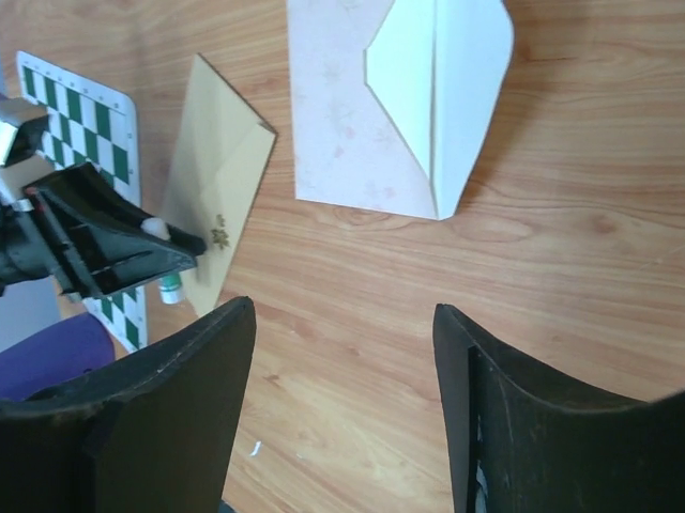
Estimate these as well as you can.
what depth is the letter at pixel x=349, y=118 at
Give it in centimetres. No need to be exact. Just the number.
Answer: 27
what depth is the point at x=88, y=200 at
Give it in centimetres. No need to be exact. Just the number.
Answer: 39
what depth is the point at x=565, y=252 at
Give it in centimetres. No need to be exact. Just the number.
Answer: 21
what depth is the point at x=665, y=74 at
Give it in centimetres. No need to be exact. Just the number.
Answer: 17
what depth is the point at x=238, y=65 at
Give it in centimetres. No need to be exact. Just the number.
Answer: 33
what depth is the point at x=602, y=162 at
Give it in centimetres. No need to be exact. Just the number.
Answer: 19
